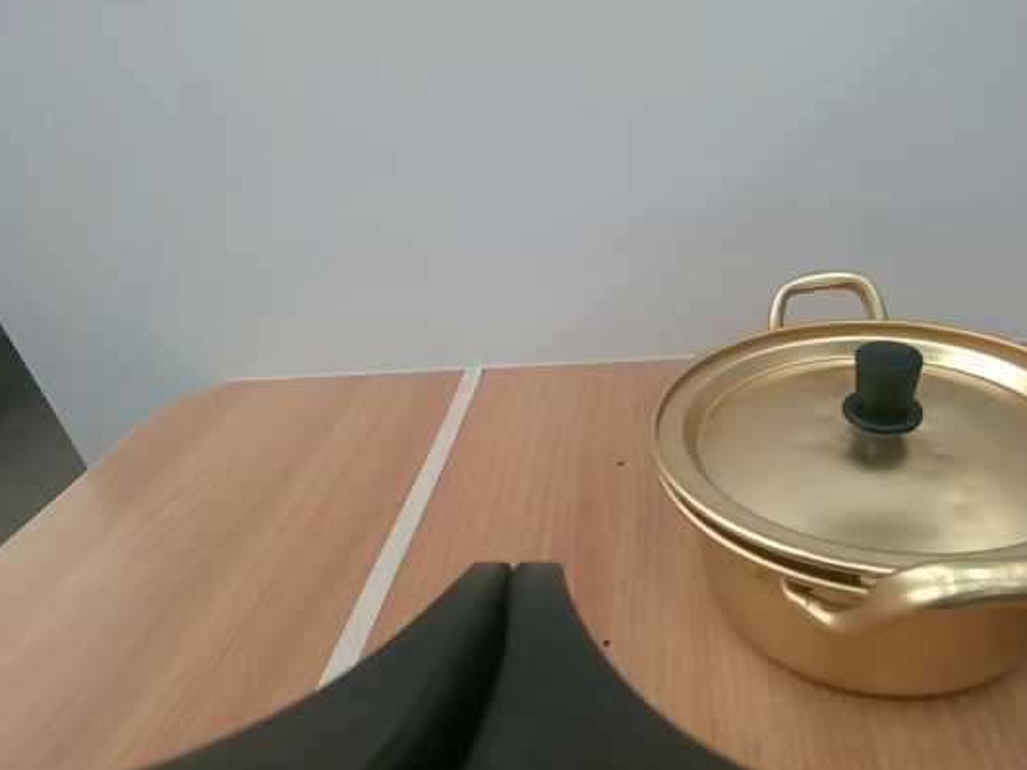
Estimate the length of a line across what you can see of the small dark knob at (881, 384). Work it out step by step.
True size ≈ 3.3 cm
Opposite edges: (881, 341), (881, 432)
Size in pixels = 432 − 341 = 91 px
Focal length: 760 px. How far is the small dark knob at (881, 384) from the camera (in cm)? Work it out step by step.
Distance from the camera = focal length × true size / size in pixels = 760 × 3.3 / 91 = 27.6 cm
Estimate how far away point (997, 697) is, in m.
0.254
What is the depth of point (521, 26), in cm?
39.8
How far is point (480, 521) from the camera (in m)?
0.367
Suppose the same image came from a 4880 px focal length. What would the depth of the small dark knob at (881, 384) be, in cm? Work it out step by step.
Distance from the camera = focal length × true size / size in pixels = 4880 × 3.3 / 91 = 177.0 cm
